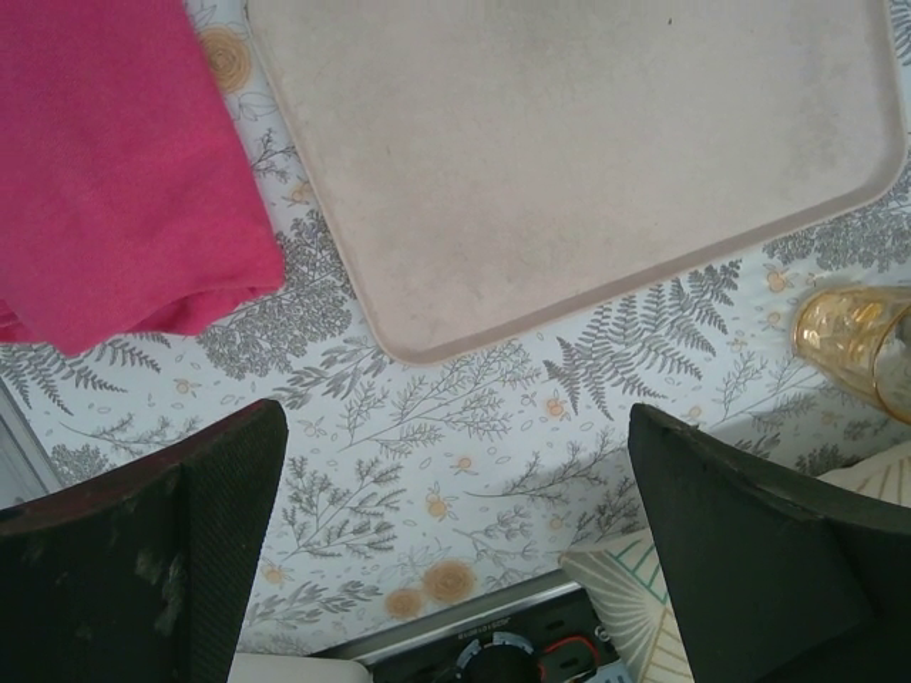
The gripper lines up with the patterned pillow at [618, 569] by moving to the right.
Horizontal side of the pale pink-beige rectangular tray at [520, 162] where the fingertips appear: left
Best lateral move for the gripper to clear the bright pink cloth at [134, 228]: right.
Vertical direction in the photo, the patterned pillow at [618, 569] to the bright pink cloth at [134, 228]: up.
